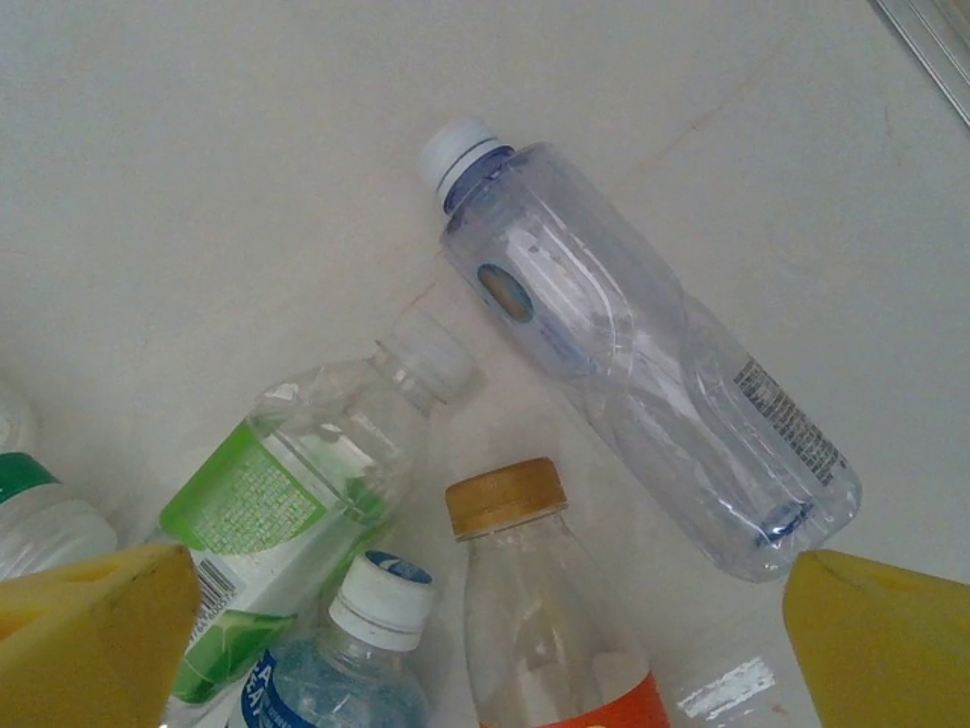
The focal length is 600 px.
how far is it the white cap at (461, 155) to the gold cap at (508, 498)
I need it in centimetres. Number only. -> 11.6
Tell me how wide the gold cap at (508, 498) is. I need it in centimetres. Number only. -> 1.7
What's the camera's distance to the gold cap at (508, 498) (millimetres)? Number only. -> 191
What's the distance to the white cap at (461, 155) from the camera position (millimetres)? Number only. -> 204
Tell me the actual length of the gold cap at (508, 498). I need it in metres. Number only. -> 0.039
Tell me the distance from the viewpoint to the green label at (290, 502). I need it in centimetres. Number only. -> 17.8
